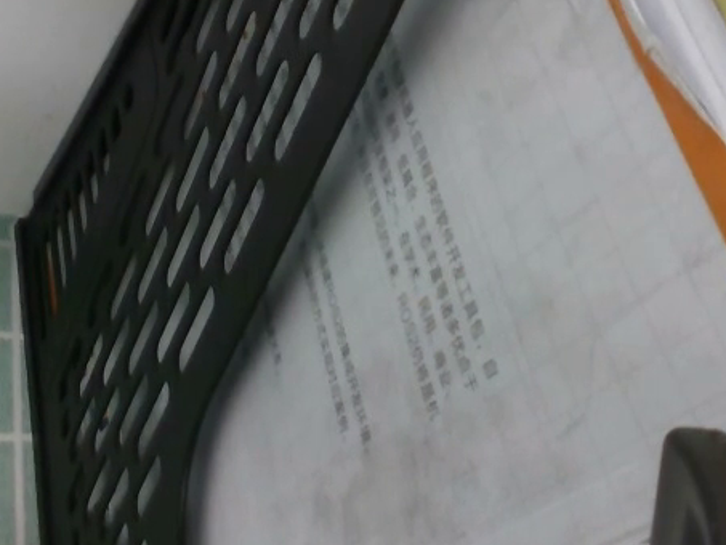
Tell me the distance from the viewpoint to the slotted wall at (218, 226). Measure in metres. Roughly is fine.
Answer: Depth: 0.26m.
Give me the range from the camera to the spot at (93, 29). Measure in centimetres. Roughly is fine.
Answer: 33cm from the camera.
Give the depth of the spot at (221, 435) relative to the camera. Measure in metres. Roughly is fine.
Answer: It's roughly 0.25m from the lens.
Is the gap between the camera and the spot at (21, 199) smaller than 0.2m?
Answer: Nope.
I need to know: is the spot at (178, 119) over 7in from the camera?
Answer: Yep.
